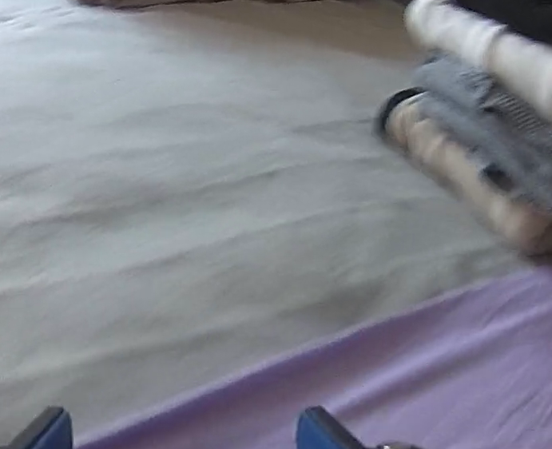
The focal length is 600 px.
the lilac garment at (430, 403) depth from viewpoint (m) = 0.225
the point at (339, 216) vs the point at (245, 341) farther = point at (339, 216)
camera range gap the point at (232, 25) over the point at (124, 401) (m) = 0.504
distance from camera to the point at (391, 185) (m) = 0.379
